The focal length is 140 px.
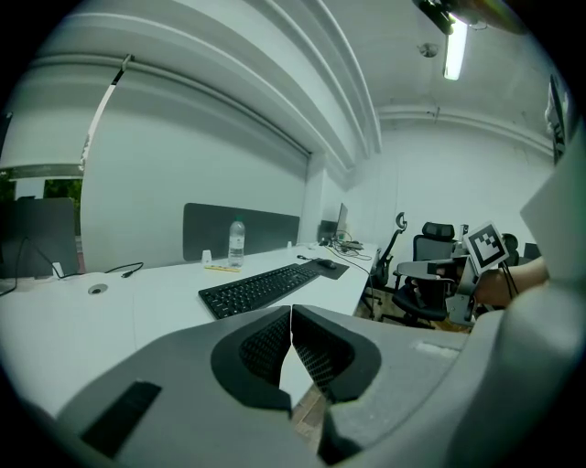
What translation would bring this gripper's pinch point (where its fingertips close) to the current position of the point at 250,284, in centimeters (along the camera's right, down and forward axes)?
(-13.6, 9.9, 28.8)

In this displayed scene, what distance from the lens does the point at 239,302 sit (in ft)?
1.01

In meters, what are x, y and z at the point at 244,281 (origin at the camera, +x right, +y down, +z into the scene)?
(-0.151, 0.148, 0.405)

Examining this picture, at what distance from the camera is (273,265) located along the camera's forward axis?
643 millimetres

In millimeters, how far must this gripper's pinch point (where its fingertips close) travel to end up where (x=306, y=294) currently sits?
343

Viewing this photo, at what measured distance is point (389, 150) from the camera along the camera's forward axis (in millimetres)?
1803

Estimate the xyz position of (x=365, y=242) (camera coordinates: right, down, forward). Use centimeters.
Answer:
(118.8, 12.8, 208.6)

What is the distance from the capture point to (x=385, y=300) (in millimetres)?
1687

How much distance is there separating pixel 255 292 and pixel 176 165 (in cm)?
74.9

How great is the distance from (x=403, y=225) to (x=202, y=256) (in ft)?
6.03

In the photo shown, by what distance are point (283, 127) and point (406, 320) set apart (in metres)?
2.29

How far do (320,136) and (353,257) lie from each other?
125.2cm

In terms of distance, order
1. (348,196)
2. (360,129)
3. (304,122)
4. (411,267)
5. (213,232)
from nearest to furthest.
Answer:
(411,267) < (213,232) < (304,122) < (360,129) < (348,196)

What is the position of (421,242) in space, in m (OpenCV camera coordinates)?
(1.384, 0.084, 1.163)

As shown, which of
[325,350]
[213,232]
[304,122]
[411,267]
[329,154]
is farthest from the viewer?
[329,154]

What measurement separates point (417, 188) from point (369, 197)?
780mm

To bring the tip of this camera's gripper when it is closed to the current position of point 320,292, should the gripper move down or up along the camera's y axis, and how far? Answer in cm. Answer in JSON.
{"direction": "down", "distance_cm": 14.2}

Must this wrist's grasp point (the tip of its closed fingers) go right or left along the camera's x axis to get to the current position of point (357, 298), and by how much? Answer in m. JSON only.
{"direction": "right", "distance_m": 0.211}

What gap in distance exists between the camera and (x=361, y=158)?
206.5cm

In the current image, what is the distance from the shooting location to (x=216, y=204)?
78.2 centimetres

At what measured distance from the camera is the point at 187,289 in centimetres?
33.0

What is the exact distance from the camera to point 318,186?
1.47 meters

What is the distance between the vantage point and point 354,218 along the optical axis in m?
2.19

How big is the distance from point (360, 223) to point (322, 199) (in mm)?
1040

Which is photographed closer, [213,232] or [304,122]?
[213,232]

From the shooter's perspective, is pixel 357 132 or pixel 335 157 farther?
pixel 335 157

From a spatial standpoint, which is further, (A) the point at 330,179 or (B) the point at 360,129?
(A) the point at 330,179
